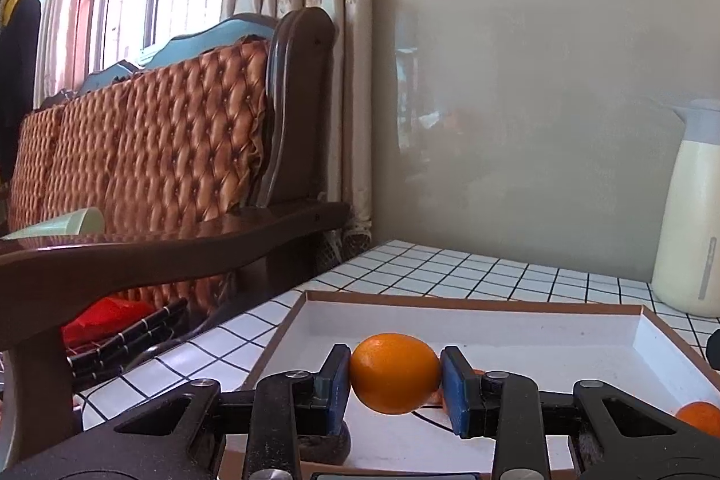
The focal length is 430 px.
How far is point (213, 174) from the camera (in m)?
0.64
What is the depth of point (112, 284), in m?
0.34
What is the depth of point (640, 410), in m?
0.08
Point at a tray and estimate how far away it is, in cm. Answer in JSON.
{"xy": [624, 347], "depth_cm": 37.5}
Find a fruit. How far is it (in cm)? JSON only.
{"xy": [700, 414], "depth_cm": 21.7}
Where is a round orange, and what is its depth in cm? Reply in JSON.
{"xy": [395, 373], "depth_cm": 13.5}
